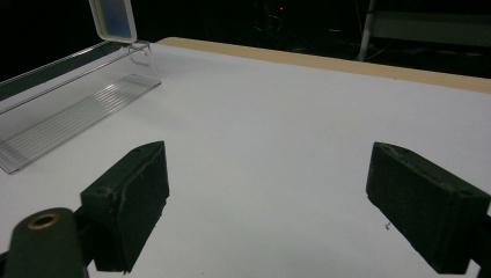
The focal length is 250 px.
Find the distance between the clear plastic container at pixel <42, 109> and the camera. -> 16.6 inches
